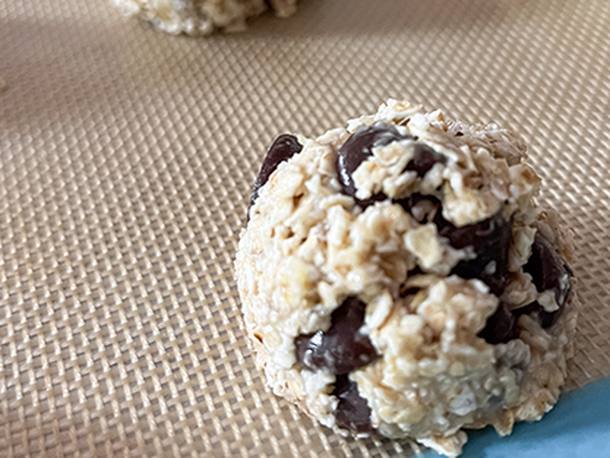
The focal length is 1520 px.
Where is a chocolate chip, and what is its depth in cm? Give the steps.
Location: (547, 278)
Edge pixels: (543, 237), (550, 325)
Span in pixels = √((550 − 543)² + (325 − 237)²) = 88 px
Actual span ≈ 1.2 cm
Depth = focal length × actual span / span in pixels = 1520 × 1.2 / 88 = 20.7 cm
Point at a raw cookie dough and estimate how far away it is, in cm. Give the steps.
Location: (408, 280)
Edge pixels: (268, 154), (552, 406)
Span in pixels = √((552 − 268)² + (406 − 154)²) = 380 px
Actual span ≈ 4.8 cm
Depth = focal length × actual span / span in pixels = 1520 × 4.8 / 380 = 19.2 cm
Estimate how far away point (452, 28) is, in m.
0.287
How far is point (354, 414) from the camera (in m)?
0.194
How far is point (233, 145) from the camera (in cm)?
25.4
